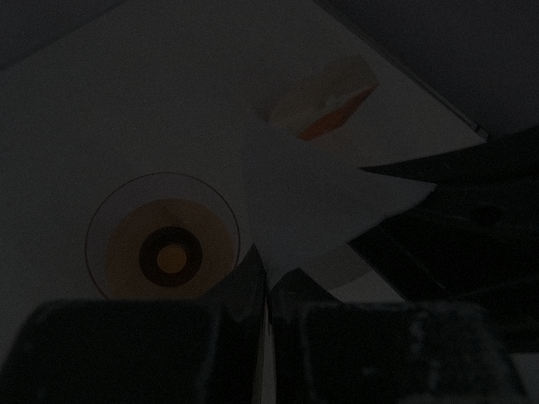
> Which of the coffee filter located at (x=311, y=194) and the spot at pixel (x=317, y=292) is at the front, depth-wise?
The spot at pixel (x=317, y=292).
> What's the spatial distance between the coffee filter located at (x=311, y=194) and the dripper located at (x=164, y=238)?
~23 centimeters.
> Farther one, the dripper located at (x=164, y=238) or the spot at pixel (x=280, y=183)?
The dripper located at (x=164, y=238).
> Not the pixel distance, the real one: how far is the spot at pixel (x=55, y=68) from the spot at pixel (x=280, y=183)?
~54 centimeters.
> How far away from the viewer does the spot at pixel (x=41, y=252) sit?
~42 centimeters.
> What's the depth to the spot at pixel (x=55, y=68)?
~50 centimeters.
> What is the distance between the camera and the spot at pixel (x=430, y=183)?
~12 centimeters.
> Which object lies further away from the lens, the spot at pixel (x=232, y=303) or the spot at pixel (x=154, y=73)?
The spot at pixel (x=154, y=73).
